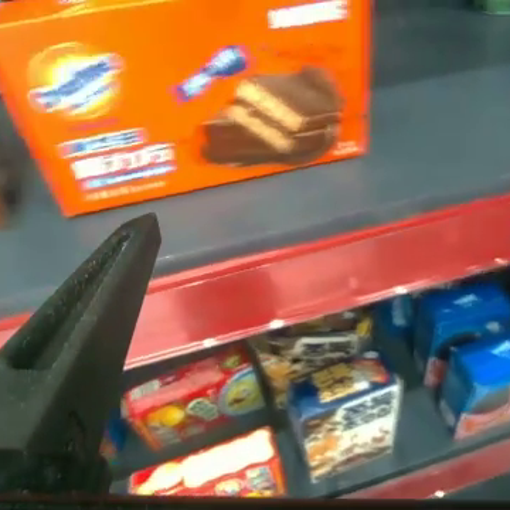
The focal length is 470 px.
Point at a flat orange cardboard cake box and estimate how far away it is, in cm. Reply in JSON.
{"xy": [180, 98], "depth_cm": 23.4}
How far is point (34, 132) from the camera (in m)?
0.225
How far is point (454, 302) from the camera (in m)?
0.570
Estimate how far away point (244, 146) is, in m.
0.262
